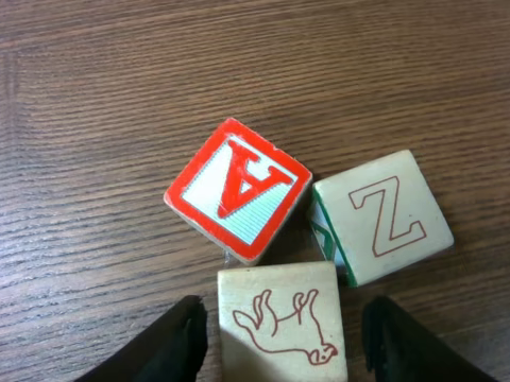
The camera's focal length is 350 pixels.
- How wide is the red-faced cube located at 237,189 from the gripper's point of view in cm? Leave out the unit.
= 3.0
